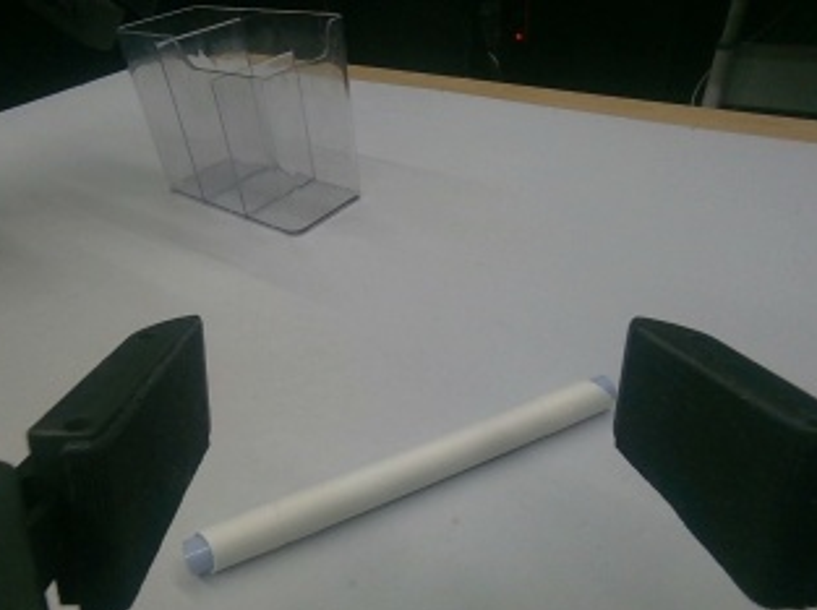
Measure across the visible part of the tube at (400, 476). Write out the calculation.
Actual size ≈ 1.2 cm
Edges: (393, 458), (409, 497)
Size in pixels = √((409 − 393)² + (497 − 458)²) = 42 px
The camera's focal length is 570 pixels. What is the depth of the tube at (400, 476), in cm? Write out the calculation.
Distance = focal length × actual size ÷ size in pixels = 570 × 1.2 ÷ 42 = 16.3 cm
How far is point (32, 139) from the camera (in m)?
0.503
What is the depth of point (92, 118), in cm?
53.8
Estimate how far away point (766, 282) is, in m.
0.243
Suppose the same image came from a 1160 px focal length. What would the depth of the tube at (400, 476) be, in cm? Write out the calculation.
Distance = focal length × actual size ÷ size in pixels = 1160 × 1.2 ÷ 42 = 33.1 cm
